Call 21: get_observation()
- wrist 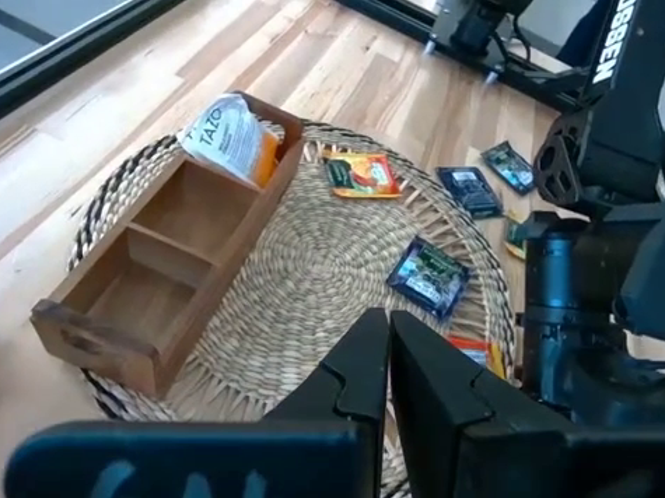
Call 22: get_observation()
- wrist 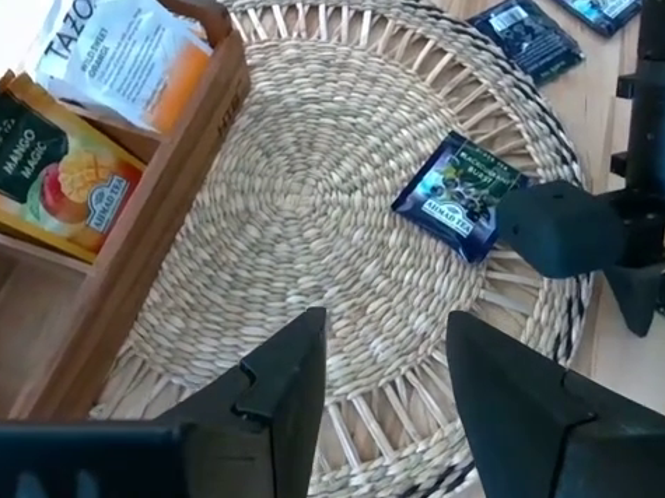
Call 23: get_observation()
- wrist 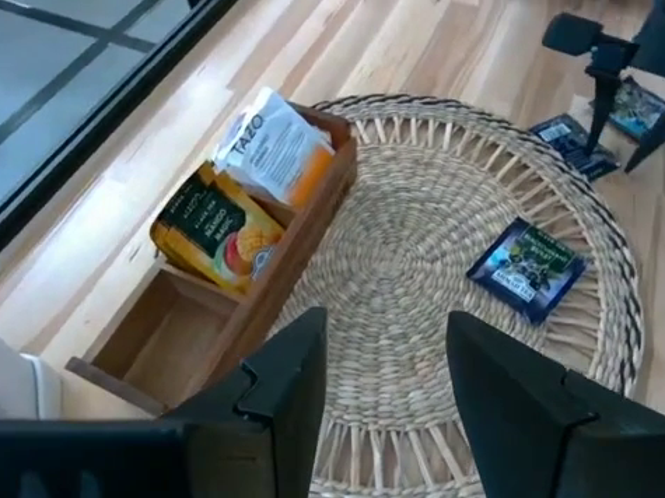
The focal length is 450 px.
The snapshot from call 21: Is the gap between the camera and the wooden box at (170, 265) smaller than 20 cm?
no
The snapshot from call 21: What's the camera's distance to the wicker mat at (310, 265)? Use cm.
38.8 cm from the camera.
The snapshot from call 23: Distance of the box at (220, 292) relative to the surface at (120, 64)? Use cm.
205.7 cm or so.
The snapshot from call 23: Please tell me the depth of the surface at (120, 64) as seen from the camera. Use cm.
Its depth is about 198.6 cm.
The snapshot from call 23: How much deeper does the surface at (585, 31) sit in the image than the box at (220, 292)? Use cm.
I'd say 6.4 cm.
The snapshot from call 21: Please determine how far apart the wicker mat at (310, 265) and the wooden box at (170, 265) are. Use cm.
11.5 cm or so.
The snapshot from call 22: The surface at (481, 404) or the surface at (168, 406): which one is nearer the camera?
Should be the surface at (481, 404).
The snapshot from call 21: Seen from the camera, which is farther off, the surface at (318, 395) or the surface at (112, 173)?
My answer is the surface at (112, 173).
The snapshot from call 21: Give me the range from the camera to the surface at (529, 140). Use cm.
Roughly 61.5 cm.
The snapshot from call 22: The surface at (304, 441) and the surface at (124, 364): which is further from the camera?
Farther: the surface at (124, 364)
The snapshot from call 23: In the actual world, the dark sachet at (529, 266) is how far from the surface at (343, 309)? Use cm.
It comes to 14.2 cm.
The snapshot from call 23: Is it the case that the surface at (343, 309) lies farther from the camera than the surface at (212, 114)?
no
